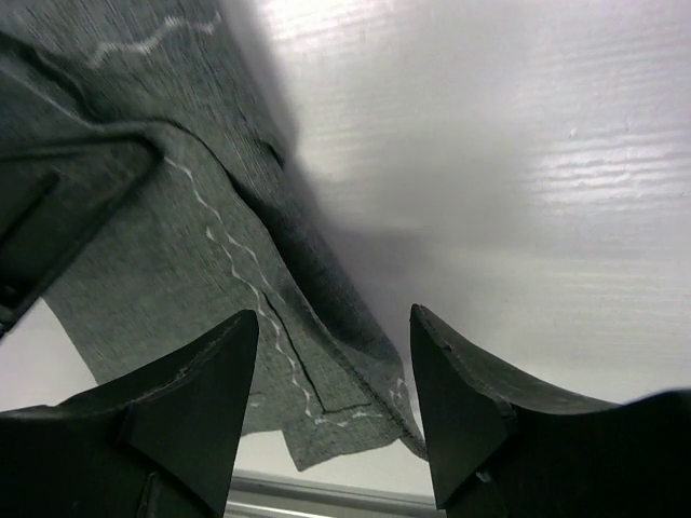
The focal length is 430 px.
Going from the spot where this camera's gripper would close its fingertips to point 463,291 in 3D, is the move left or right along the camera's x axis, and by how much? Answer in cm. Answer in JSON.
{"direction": "right", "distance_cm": 5.5}

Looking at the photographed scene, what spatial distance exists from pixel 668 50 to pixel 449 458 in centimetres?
13.6

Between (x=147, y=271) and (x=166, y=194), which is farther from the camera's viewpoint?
(x=147, y=271)

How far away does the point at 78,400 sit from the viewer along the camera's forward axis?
0.073 m

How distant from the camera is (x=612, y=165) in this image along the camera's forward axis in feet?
0.484

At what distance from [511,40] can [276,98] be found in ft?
0.279

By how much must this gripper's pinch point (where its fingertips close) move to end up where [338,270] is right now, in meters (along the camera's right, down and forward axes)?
(0.001, -0.015, 0.045)

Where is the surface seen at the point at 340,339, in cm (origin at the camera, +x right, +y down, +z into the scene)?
(-0.3, 3.8, 20.8)

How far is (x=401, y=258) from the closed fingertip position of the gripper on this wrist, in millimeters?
49

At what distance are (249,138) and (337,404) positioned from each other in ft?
0.436

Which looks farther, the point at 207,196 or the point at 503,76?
the point at 207,196

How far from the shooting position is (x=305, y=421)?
22.5 cm

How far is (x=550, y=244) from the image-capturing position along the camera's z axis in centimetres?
16.6

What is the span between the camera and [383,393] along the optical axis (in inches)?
8.13

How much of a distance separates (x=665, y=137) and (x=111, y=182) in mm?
204

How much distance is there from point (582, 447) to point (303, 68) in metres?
0.149

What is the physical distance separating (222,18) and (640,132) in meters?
0.151

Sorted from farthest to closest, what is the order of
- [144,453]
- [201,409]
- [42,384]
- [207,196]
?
[42,384]
[207,196]
[201,409]
[144,453]

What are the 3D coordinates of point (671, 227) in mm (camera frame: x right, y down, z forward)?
(117, -13, 152)

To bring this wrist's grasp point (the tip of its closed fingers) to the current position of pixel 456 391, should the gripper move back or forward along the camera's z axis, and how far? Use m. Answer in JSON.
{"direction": "back", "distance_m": 0.061}

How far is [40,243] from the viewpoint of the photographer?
6.47 inches

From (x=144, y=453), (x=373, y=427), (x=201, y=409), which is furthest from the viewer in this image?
(x=373, y=427)

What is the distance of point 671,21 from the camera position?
0.411 ft

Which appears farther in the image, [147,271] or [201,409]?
[147,271]

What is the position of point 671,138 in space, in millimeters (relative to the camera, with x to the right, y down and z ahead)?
(107, -41, 139)

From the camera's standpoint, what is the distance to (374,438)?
215 mm

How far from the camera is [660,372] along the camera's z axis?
182 millimetres
